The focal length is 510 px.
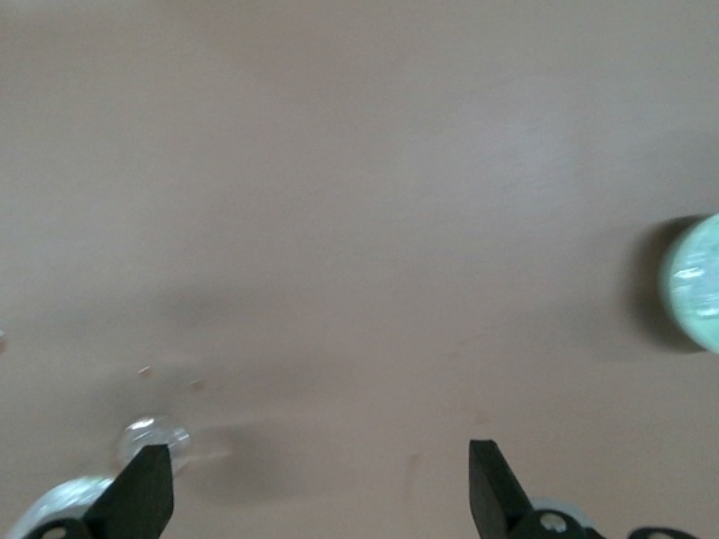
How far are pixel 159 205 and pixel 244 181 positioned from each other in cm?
8.4

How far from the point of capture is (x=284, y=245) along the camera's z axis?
0.483m

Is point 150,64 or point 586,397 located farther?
point 586,397

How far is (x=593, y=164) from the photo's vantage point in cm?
48.2

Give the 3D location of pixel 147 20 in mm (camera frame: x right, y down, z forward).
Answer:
(-197, -232, 462)

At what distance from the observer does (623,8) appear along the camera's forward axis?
47.0cm

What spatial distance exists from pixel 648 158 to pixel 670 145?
25 millimetres

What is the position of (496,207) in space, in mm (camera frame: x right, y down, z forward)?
(132, -59, 484)

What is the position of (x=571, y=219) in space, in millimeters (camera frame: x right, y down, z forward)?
(204, -48, 486)

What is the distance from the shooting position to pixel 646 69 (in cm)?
47.5

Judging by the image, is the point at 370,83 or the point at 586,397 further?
the point at 586,397

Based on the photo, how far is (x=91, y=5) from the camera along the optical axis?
0.460 m

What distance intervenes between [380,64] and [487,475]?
0.423 metres

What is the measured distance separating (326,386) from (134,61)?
0.358 m

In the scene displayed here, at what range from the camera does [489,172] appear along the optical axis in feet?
1.578

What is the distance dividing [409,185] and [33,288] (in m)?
0.376

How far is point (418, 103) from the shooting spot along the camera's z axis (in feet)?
1.556

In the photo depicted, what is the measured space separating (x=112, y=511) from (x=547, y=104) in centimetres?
48.1

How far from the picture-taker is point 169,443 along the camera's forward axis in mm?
496

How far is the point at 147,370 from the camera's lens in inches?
19.29
